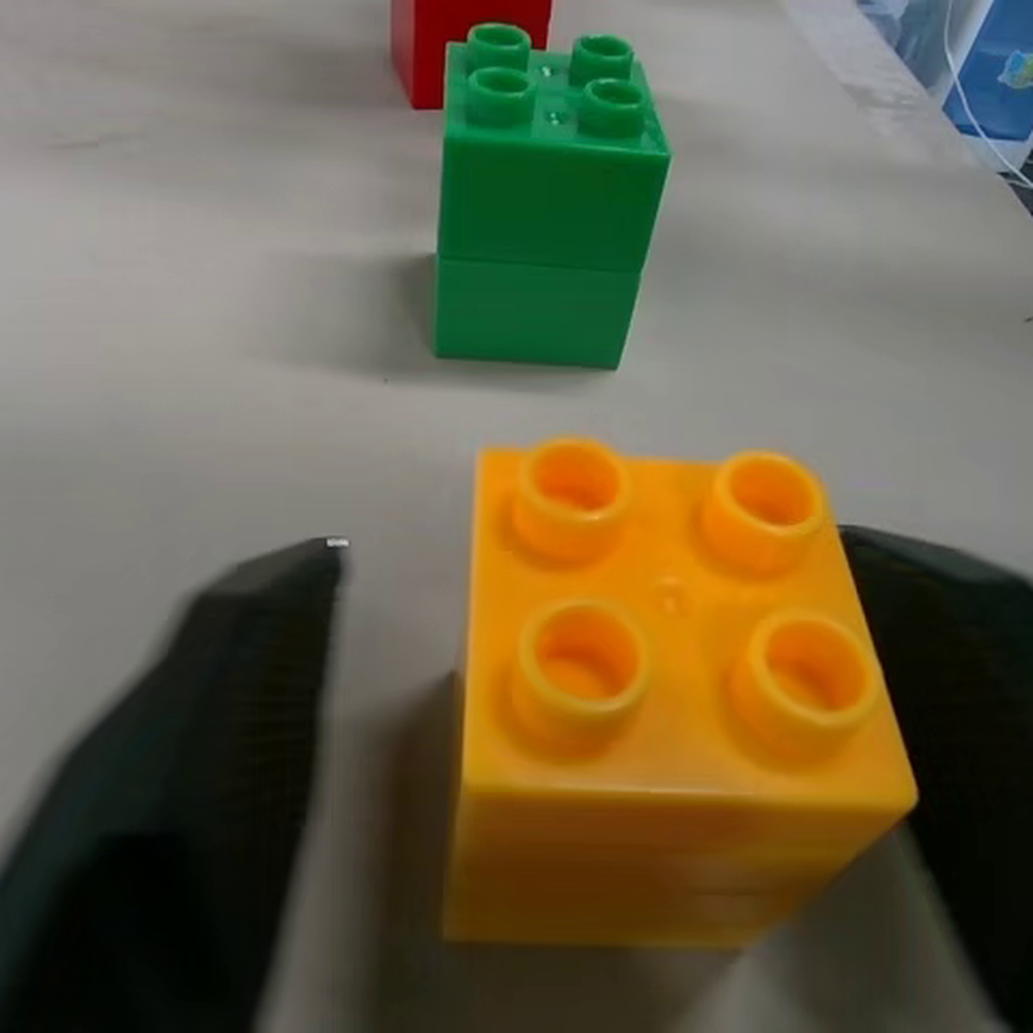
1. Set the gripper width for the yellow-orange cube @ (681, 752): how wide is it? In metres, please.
Roughly 0.036 metres.
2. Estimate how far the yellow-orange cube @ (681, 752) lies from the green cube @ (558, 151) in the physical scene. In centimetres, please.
Estimated: 8.2 centimetres.
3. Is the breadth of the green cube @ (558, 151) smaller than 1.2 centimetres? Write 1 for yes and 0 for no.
0
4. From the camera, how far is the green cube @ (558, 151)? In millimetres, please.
That's 112 millimetres.
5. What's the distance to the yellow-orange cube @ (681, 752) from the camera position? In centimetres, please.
6.5 centimetres or so.
